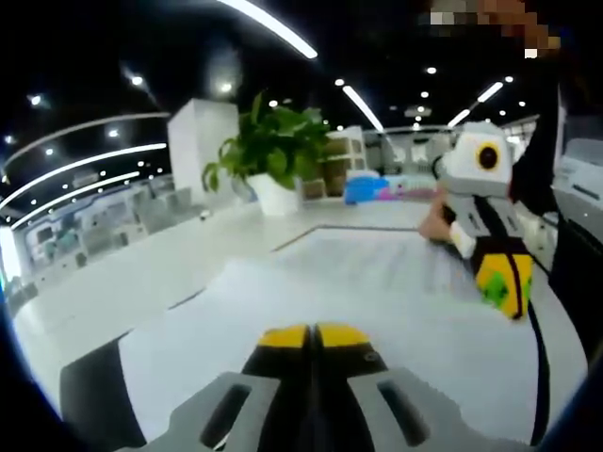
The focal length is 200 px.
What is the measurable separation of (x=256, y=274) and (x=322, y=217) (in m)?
0.268

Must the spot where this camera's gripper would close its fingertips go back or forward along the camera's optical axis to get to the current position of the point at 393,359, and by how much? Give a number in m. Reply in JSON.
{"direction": "back", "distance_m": 0.033}

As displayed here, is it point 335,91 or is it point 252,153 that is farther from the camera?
point 335,91

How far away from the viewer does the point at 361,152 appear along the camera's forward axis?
2.238 ft

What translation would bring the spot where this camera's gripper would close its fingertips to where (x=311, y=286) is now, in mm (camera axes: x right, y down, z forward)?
(4, 4, 65)

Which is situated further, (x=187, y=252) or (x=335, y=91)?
(x=335, y=91)

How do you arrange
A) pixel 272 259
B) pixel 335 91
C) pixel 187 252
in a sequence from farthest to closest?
pixel 335 91
pixel 187 252
pixel 272 259

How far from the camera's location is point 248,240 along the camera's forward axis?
15.00 inches

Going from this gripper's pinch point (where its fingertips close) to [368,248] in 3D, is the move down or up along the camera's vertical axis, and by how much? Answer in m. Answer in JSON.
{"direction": "up", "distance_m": 0.028}

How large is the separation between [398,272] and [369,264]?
0.037 metres

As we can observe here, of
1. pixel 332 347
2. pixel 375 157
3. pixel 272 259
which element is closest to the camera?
pixel 332 347

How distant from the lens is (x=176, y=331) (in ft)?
0.439

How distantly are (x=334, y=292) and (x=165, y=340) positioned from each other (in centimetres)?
16.2

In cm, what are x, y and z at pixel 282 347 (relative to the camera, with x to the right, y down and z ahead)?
(-1.2, 5.2, 7.8)

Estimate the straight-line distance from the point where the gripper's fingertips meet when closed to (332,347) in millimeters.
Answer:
48

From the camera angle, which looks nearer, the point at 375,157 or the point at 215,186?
the point at 215,186

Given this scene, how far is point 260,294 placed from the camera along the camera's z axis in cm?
18.7

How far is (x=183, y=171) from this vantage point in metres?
2.847

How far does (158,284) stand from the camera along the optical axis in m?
0.230

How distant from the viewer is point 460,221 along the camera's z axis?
13.7 centimetres

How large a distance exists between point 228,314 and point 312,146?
0.453 m

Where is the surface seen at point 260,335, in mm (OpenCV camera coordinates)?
(-36, 77, 131)

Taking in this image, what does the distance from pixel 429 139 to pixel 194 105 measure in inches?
206.48

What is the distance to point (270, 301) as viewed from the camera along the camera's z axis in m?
0.173

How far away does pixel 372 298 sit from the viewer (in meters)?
0.153

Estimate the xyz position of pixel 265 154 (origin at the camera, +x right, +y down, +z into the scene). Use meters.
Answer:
(-0.109, -0.187, 0.461)

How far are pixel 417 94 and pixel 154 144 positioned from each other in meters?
5.977
